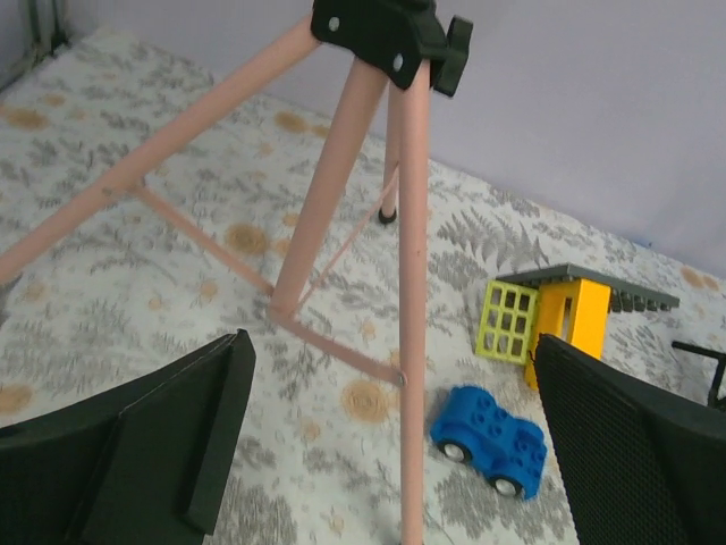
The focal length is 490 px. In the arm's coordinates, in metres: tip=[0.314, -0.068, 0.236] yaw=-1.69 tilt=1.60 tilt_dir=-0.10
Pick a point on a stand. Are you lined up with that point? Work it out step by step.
Stand: pixel (389, 31)
Going straight down, the gripper lands at: (256, 528)
Offset right in the picture ≈ -0.018 m (measured parallel to the ground, though from here the point appears right of the landing spot)
Offset up in the picture ≈ 0.123 m
Picture right, in the arm's axes = (cos(yaw), sin(yaw)) = (cos(-1.69), sin(-1.69)) = (-0.119, -0.993)
Picture up, in the arm's axes = (-sin(yaw), cos(yaw)) = (0.993, -0.119)
Move = offset right × picture right + offset up × picture up = -0.018 × (-0.119, -0.993) + 0.123 × (0.993, -0.119) = (0.124, 0.003) m
New position = tip + move = (0.314, -0.068) + (0.124, 0.003) = (0.438, -0.065) m
Length of the move = √(0.124² + 0.003²) = 0.124 m
Lined up (within 0.02 m)? 0.124 ≥ 0.02, so no
